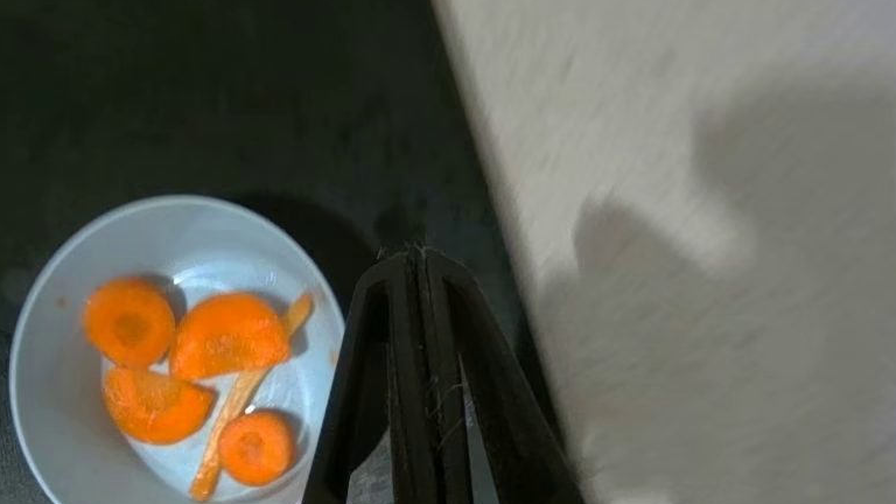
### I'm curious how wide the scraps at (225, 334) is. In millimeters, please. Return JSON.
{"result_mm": 30}

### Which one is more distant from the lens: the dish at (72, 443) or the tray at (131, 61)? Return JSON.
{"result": "tray"}

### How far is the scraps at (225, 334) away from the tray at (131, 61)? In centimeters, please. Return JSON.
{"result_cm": 13}

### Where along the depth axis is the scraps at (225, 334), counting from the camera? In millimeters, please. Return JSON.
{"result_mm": 282}

